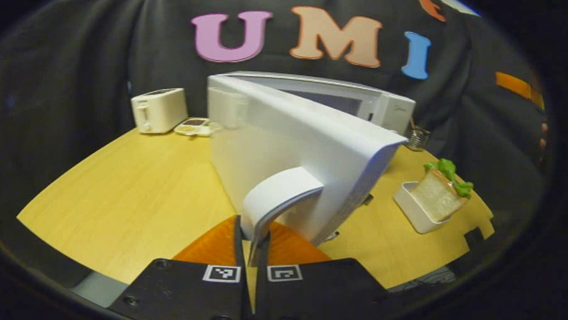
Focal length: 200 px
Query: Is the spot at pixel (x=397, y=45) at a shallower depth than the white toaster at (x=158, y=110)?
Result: No
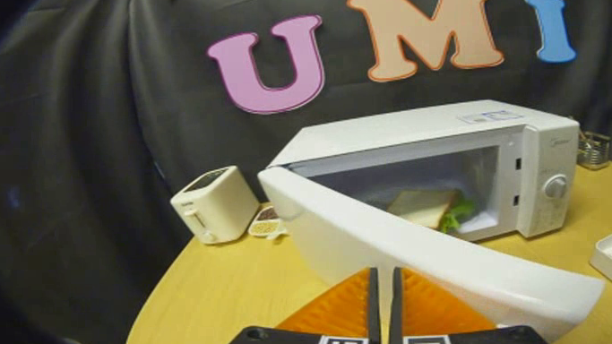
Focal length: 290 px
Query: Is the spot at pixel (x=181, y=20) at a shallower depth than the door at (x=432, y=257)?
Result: No
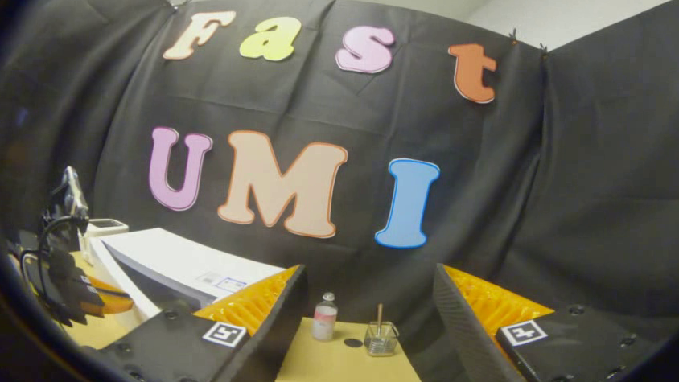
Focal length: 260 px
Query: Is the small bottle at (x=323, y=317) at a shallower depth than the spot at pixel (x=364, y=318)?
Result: Yes
